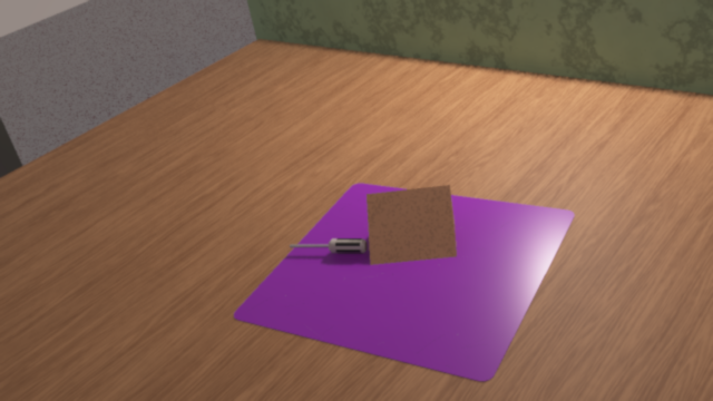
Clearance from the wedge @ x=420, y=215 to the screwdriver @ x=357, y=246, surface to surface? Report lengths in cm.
~0.5 cm
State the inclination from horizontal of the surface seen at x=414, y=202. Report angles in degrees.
~39 degrees
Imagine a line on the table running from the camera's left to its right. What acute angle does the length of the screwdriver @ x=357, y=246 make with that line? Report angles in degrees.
~13 degrees
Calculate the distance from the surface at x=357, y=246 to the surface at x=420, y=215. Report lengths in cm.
~8.7 cm
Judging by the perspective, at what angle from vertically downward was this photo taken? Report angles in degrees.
~59 degrees
